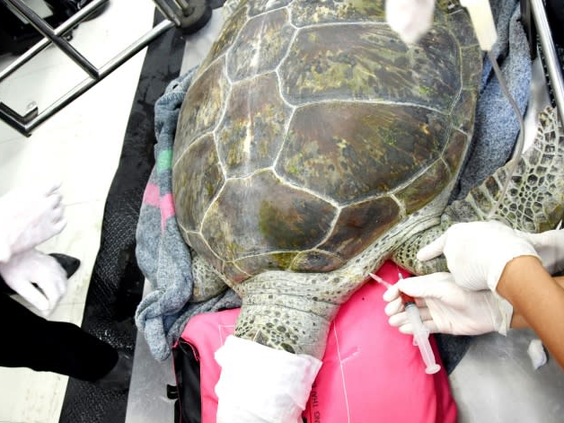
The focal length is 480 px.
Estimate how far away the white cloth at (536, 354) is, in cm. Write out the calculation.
Edges: (532, 339), (542, 366)
Real size ≈ 6.1 cm
Size in pixels = √((542 − 532)² + (366 − 339)²) = 29 px
Depth = focal length × real size ÷ size in pixels = 480 × 6.1 ÷ 29 = 101.0 cm
